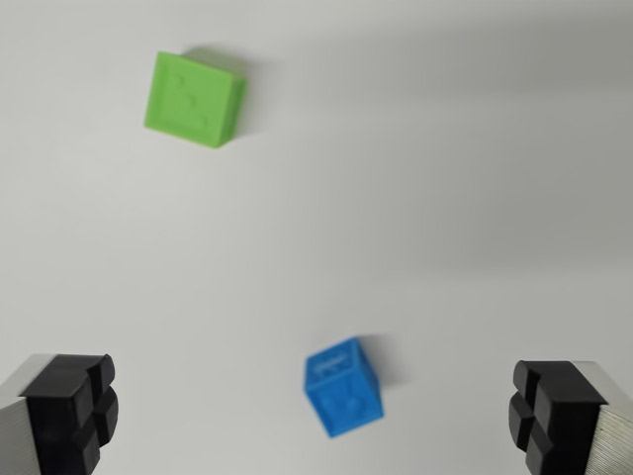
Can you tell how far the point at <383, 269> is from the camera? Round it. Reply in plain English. Estimated at 0.45 metres.
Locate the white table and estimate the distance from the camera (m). <444, 198>, 0.43 metres
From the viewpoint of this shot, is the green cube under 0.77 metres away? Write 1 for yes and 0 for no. 1
